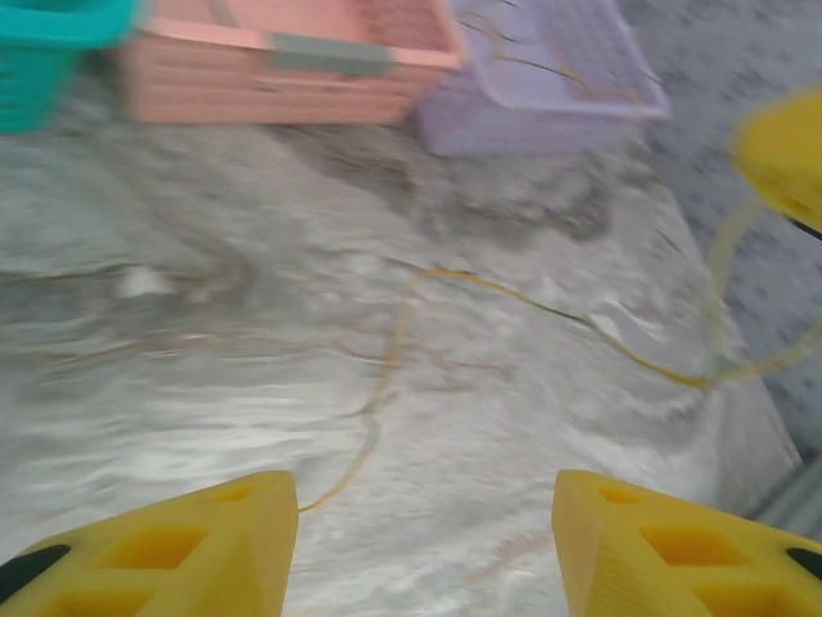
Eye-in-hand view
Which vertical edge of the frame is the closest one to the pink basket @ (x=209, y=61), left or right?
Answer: left
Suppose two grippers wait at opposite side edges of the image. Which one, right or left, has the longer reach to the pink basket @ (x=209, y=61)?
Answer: right
